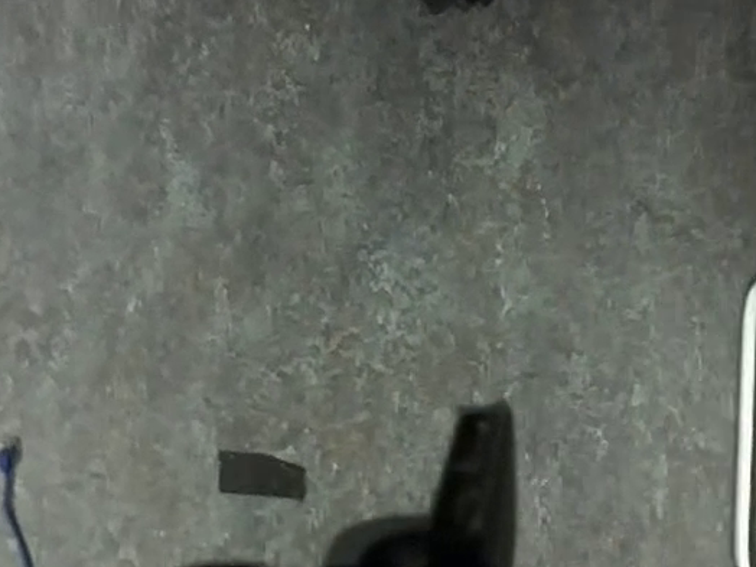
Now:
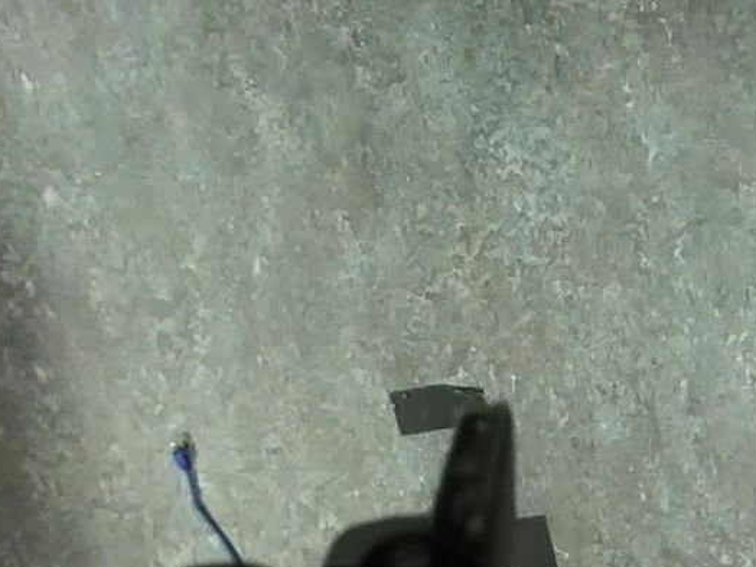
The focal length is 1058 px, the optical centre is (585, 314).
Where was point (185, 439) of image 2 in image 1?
[14, 443]
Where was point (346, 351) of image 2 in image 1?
[191, 403]
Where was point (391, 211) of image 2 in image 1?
[267, 292]
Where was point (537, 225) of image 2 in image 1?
[392, 339]
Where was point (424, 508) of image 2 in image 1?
[221, 561]
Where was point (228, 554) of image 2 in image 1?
[22, 560]
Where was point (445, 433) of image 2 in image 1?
[259, 498]
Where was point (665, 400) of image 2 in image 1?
hidden
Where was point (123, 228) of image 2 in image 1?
[15, 238]
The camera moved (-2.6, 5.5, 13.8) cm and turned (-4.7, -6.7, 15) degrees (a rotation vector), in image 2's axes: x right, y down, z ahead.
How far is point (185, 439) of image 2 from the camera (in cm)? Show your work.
Same point in image 1: (14, 443)
Lens distortion: small
Corrected for the turn = (14, 443) rotated by (4.7, 6.7, -15) degrees = (207, 471)
Shift in y = 471 - 439 = 32 px
Pixels from centre = 471 - 314 = 157 px
Depth = (focal length * move down - pixels from centre * move ahead) / shift = (1058 * 5.5 - 157 * 13.8) / 32 = (5819 - 2166.6) / 32 = 3652.4 / 32 = 114.1 cm
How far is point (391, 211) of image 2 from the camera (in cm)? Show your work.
Same point in image 1: (267, 292)
Lens distortion: small
Corrected for the turn = (267, 292) rotated by (4.7, 6.7, -15) degrees = (390, 273)
Shift in y = 273 - 211 = 62 px
Pixels from centre = 273 - 314 = -41 px
Depth = (focal length * move down - pixels from centre * move ahead) / shift = (1058 * 5.5 - (-41) * 13.8) / 62 = (5819 - (-565.8)) / 62 = 6384.8 / 62 = 103.0 cm
